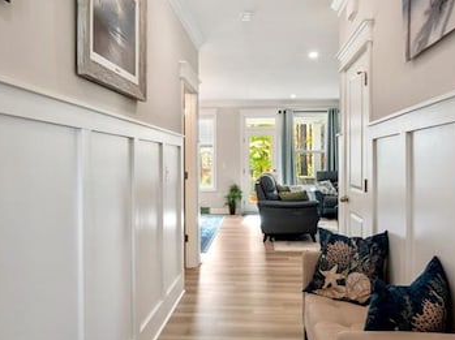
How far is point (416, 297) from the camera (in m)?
1.345
